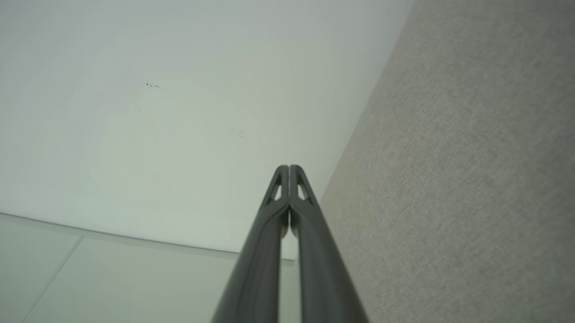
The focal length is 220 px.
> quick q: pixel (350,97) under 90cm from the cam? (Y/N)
Y
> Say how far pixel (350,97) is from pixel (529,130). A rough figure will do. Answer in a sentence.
I'd say 47cm.
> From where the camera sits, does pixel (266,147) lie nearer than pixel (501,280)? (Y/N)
N
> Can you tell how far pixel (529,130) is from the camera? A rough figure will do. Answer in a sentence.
Its depth is about 13cm.
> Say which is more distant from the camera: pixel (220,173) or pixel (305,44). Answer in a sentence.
Pixel (220,173), it's more distant.
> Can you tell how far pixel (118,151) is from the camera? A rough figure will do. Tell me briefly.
About 71cm from the camera.
